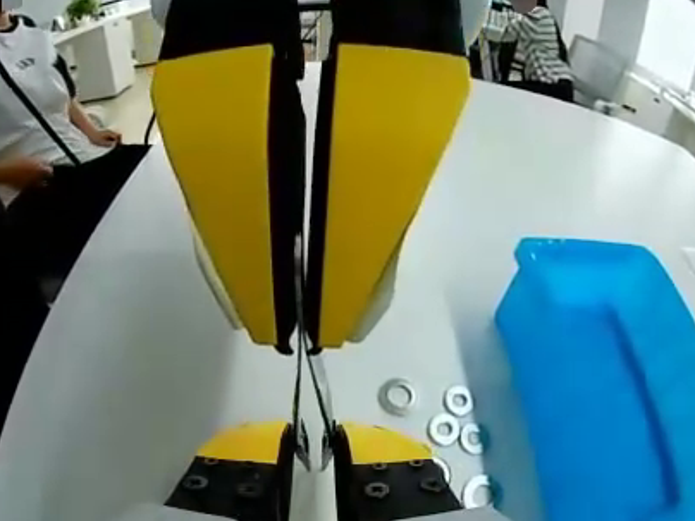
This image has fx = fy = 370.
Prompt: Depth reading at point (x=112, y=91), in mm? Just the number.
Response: 2419

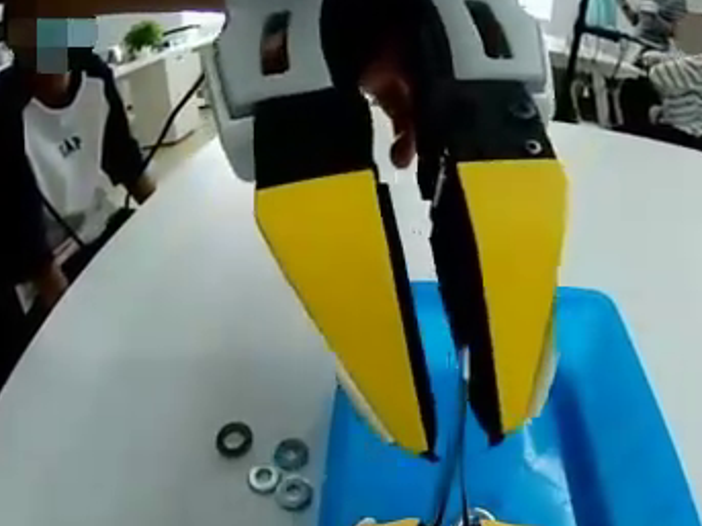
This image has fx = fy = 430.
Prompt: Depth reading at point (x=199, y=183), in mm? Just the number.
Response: 455

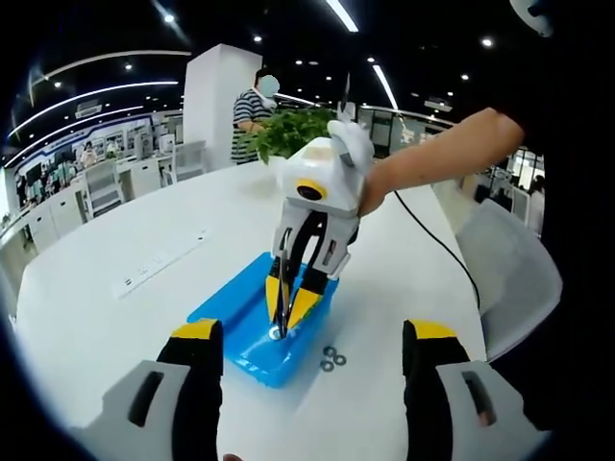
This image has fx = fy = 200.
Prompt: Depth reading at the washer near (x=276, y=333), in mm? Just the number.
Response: 199

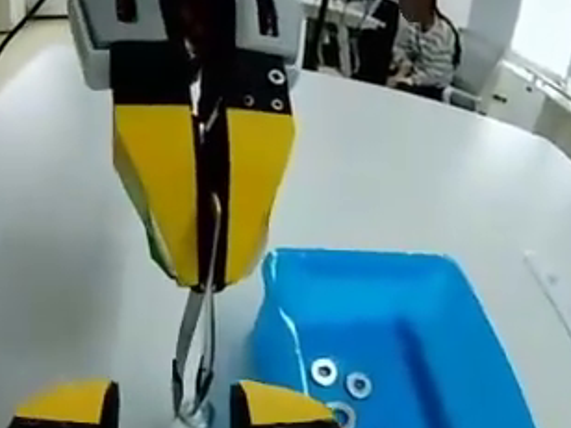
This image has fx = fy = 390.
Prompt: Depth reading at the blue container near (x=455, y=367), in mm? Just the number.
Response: 197

